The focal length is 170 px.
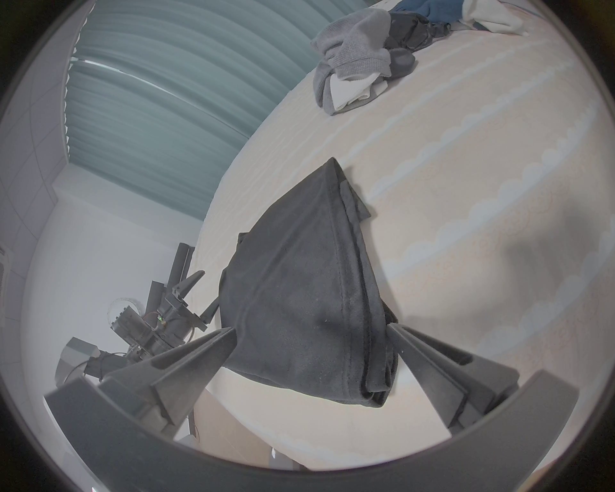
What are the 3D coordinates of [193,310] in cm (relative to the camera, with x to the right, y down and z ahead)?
(-43.6, 24.7, 54.0)

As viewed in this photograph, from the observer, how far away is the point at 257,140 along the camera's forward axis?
2.478 feet

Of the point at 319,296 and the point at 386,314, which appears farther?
the point at 319,296

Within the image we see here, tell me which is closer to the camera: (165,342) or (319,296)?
(319,296)

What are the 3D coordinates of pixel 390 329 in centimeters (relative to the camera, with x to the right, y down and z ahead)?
(4.7, 4.7, 8.1)

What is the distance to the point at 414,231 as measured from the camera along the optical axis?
113 mm

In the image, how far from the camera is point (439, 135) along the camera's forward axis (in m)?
0.111

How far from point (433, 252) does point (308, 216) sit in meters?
0.112

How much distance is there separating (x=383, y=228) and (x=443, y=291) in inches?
2.68

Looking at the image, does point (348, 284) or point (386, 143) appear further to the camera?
point (386, 143)

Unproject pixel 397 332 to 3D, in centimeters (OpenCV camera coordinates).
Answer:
(4.7, 4.4, 7.4)

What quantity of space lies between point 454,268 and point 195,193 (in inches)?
96.07

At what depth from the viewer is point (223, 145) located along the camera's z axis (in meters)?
1.371

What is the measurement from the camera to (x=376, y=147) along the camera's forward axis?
165 millimetres

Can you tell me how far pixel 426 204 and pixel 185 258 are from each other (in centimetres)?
265.1

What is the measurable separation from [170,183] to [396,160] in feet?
7.932

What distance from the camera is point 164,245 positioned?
1.986 metres

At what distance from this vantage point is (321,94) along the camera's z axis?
0.280 meters

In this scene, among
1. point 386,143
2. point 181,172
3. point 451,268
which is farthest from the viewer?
point 181,172

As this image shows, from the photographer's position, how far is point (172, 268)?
6.051 ft

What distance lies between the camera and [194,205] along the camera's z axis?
6.636ft

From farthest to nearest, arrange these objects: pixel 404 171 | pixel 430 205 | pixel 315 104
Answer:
pixel 315 104, pixel 404 171, pixel 430 205

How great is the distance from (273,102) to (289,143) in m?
1.190
